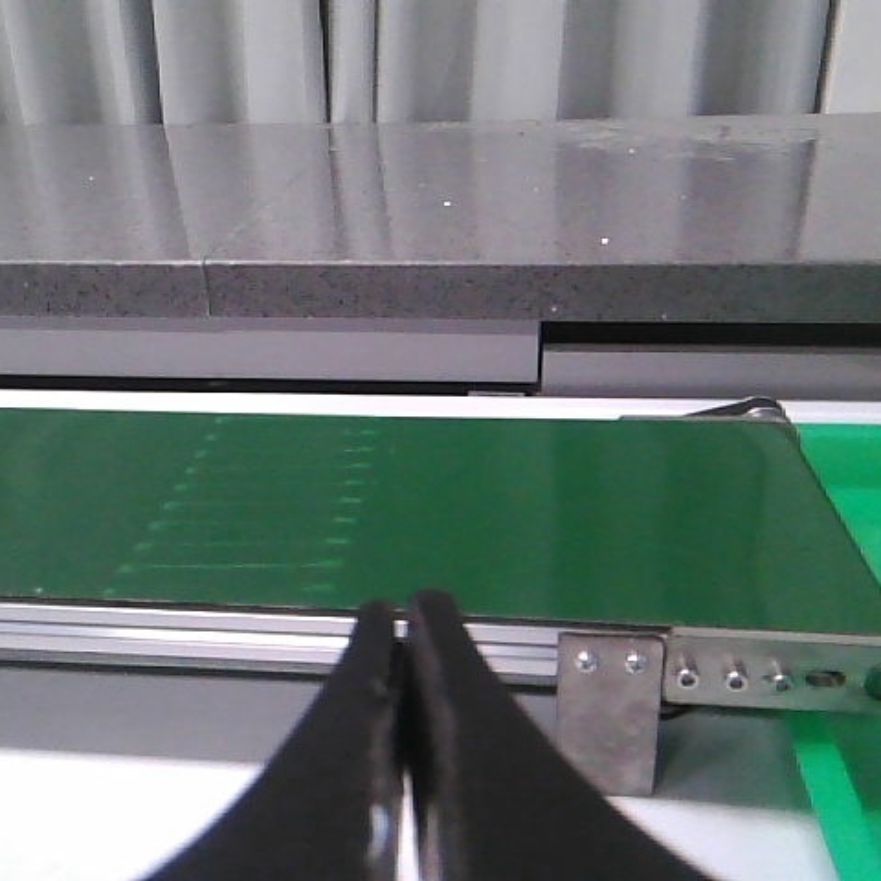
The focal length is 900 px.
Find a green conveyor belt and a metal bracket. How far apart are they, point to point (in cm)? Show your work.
Green conveyor belt: pixel (368, 498), depth: about 36.7 cm
Metal bracket: pixel (613, 705), depth: about 29.5 cm
Difference across the image: about 10.4 cm
Depth difference = 36.7 - 29.5 = 7.2 cm
Total distance = sqrt(difference across the image^2 + depth difference^2) = sqrt(10.4^2 + 7.2^2) = 12.6 cm
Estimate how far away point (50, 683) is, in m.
0.377
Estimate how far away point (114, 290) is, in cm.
59.0
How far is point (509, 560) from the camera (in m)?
0.323
